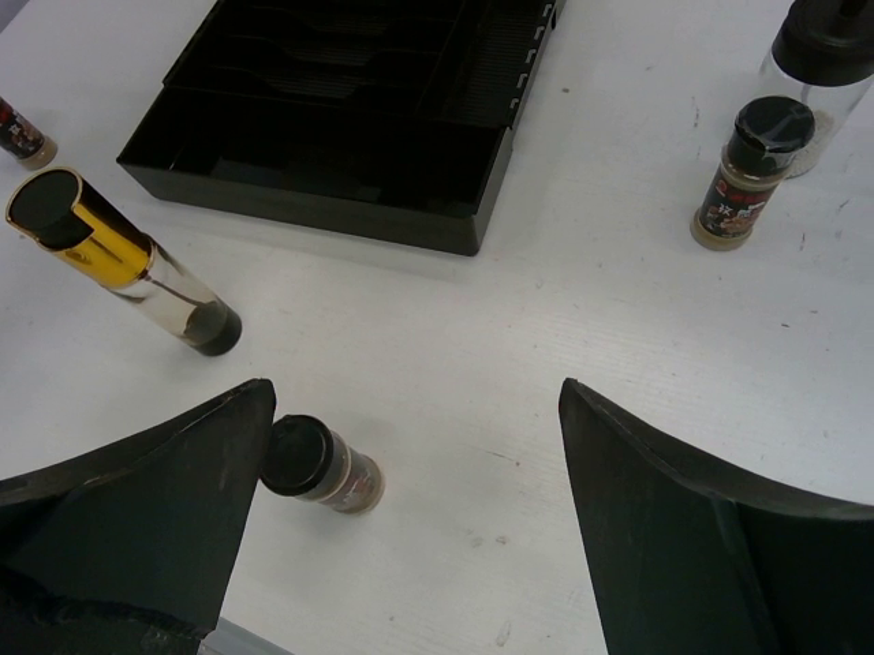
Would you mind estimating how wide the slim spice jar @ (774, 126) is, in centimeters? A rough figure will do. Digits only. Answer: 4
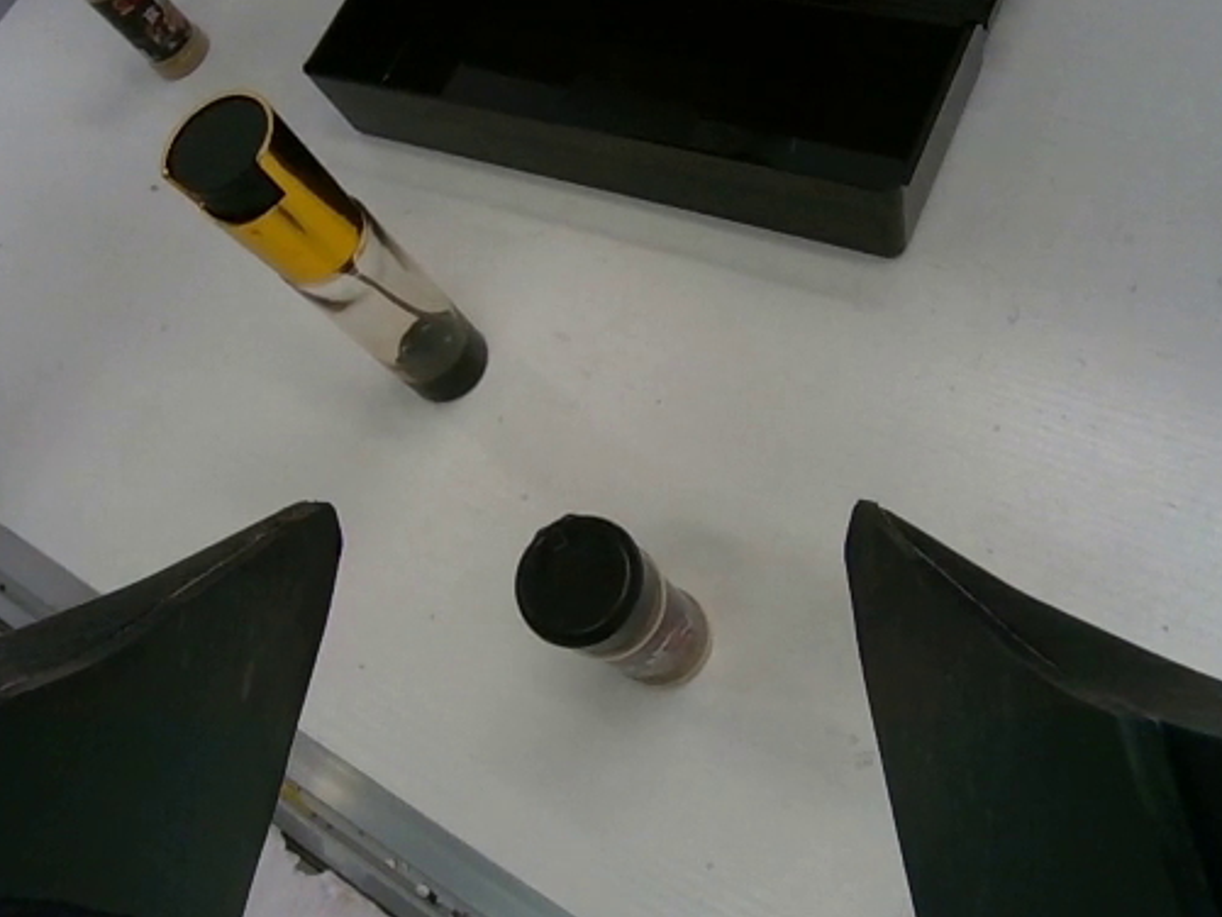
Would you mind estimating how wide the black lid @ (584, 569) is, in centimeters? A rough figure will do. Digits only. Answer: 4
